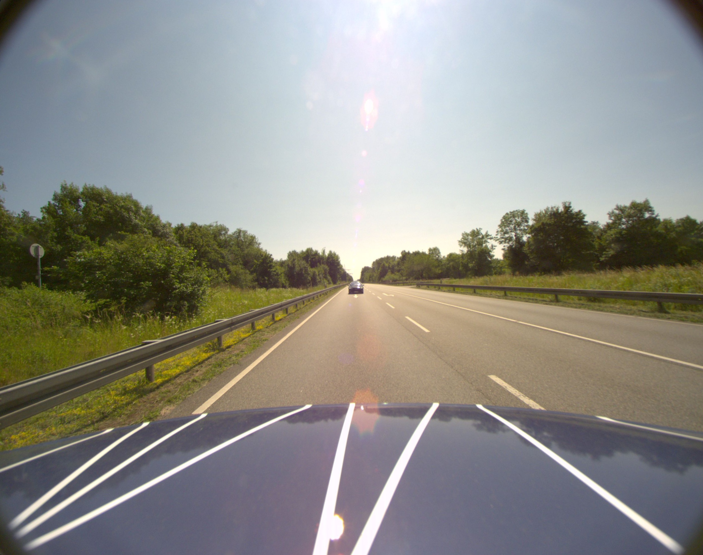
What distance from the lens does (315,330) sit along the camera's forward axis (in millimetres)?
8376

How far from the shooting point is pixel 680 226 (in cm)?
3886

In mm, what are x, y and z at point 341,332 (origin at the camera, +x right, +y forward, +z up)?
(-351, 7943, -1670)

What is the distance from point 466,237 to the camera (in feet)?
212

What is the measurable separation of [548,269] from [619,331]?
2978 centimetres

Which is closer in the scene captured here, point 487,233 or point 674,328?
point 674,328

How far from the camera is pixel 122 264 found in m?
7.66

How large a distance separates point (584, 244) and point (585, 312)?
27.5 metres

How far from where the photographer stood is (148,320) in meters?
7.82

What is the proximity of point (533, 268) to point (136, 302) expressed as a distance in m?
41.4

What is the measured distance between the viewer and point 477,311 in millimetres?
11278

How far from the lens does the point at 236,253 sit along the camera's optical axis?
44.4 m

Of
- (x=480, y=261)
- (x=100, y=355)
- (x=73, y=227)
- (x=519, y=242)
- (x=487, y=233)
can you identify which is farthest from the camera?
(x=487, y=233)

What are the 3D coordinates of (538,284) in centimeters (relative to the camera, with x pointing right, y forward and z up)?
(1329, 1767, -31)

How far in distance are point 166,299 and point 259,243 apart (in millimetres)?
49485

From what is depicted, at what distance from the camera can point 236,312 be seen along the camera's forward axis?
1090cm

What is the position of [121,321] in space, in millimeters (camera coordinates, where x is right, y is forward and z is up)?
(-7000, 7458, -1250)

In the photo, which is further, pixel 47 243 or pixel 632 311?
pixel 47 243

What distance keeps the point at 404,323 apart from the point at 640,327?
665 centimetres

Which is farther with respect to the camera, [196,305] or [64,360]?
[196,305]

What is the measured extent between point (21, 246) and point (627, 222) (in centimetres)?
7954

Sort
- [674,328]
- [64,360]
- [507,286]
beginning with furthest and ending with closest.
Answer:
1. [507,286]
2. [674,328]
3. [64,360]

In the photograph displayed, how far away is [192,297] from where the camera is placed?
8.77 m
